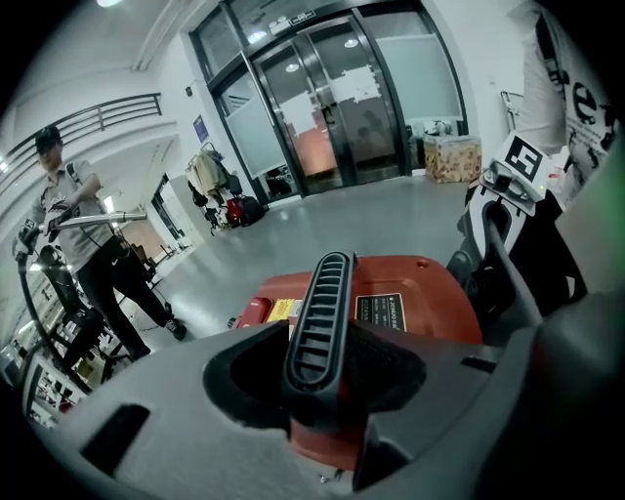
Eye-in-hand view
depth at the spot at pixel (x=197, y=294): 1.1 m
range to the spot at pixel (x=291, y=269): 0.9 m
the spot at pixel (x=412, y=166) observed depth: 1.7 m
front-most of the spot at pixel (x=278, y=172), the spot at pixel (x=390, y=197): The spot at pixel (x=390, y=197)
